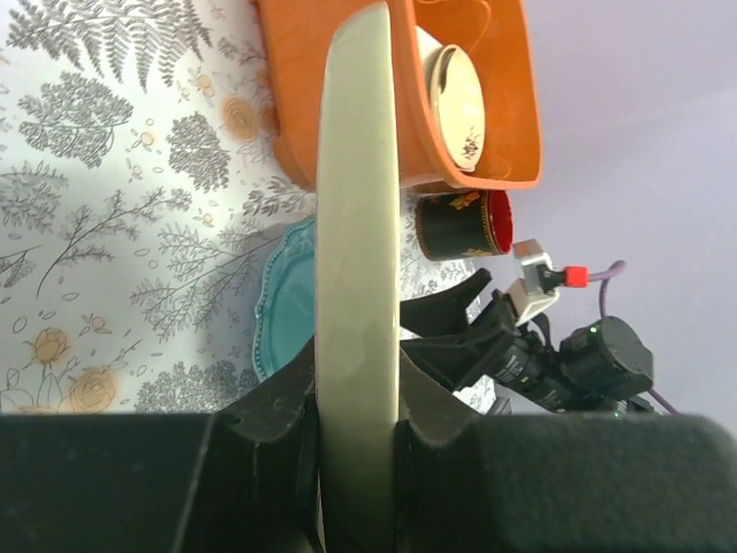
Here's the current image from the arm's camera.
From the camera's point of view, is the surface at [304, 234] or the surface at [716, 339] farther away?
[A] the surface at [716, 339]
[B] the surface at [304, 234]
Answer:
[A] the surface at [716, 339]
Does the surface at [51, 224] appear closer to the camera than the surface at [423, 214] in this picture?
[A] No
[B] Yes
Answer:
[B] Yes
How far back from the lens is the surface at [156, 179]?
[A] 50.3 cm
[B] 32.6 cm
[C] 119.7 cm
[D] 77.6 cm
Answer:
[B] 32.6 cm
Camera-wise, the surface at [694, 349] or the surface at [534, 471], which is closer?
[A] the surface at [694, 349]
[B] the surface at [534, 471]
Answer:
[B] the surface at [534, 471]
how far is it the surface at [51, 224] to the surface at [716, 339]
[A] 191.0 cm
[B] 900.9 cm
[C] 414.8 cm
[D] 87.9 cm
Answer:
[D] 87.9 cm
